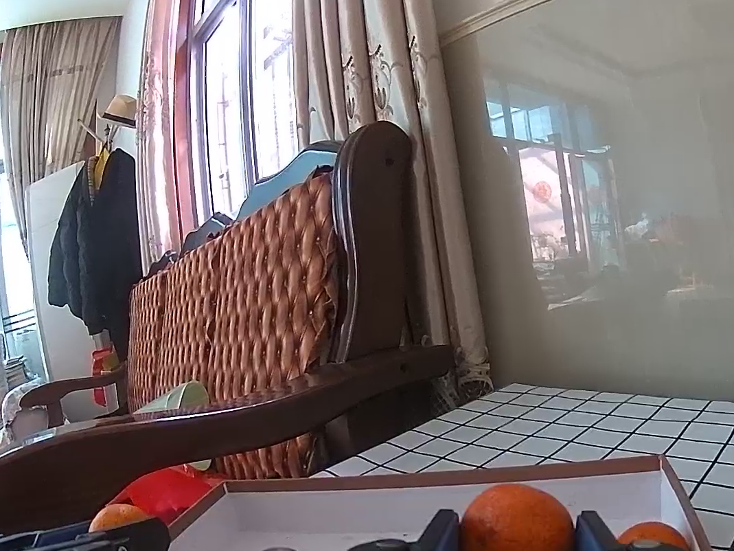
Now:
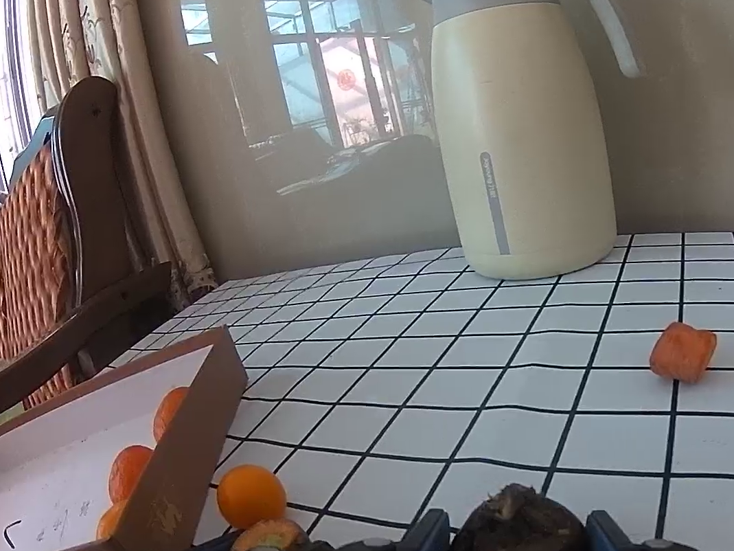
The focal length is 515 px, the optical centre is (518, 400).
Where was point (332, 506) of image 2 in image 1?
out of view
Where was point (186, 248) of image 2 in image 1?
[469, 336]
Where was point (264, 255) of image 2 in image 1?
[561, 367]
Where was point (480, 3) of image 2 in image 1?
out of view
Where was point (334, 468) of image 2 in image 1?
out of view
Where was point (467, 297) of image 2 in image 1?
out of view
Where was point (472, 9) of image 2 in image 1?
out of view
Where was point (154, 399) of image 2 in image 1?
hidden
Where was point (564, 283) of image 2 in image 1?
out of view
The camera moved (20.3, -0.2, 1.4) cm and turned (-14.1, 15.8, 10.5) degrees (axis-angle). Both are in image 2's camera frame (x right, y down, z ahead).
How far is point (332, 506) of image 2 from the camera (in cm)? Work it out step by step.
In image 1: out of view, so can't triangulate
Estimated depth ≈ 21.2 cm
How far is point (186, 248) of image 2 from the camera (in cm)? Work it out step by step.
In image 1: (469, 336)
Lens distortion: too large to triangulate
Estimated depth ≈ 62.5 cm
